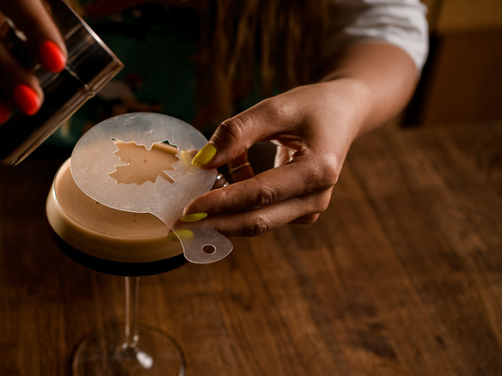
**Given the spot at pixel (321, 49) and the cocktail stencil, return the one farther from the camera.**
the spot at pixel (321, 49)

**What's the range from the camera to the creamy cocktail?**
0.475 m

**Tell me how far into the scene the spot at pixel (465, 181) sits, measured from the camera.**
0.671 m

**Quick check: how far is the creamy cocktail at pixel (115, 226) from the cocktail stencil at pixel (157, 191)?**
0.034 m

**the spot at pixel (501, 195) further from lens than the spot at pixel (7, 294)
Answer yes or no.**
yes

